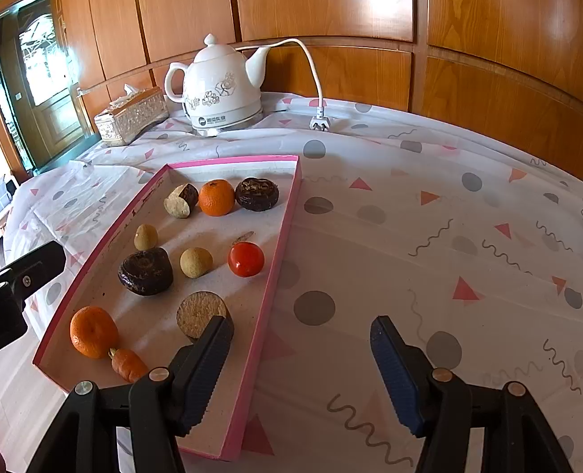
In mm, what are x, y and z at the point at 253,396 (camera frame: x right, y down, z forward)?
(-26, 103, 155)

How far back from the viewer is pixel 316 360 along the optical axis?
0.171 m

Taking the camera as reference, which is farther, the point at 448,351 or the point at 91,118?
the point at 91,118

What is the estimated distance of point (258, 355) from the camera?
171 mm

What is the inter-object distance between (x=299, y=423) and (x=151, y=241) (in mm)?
215

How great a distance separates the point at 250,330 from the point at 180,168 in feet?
0.846

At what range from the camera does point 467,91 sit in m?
0.352

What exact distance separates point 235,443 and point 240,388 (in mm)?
35

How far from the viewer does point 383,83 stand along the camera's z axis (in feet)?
1.410

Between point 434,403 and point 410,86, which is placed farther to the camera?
point 410,86

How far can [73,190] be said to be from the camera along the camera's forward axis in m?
0.433

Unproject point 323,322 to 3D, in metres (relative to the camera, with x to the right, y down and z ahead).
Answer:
(0.023, 0.063, 0.193)

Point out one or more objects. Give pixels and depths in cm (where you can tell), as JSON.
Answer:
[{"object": "red tomato", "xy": [246, 259], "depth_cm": 21.2}, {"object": "carrot", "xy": [128, 366], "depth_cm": 15.0}, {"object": "silver tissue box", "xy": [132, 120], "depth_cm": 55.2}, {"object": "white kettle", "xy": [221, 91], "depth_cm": 43.2}, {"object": "dark wrinkled fruit", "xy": [145, 270], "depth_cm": 20.5}, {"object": "pink-rimmed tray", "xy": [281, 247]}]

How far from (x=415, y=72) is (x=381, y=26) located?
10.2 cm

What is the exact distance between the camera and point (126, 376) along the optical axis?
14.7 centimetres

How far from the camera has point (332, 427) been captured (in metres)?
0.136

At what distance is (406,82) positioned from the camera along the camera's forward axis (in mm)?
406

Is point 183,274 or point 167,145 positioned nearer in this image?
point 183,274
